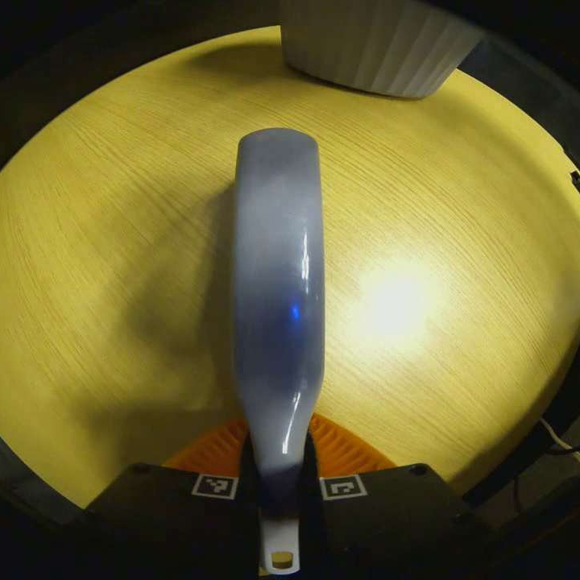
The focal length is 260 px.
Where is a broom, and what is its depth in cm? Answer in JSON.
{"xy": [279, 298], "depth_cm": 9.2}
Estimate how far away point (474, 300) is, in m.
0.157
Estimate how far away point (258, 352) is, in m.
0.091
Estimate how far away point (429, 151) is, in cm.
15.8
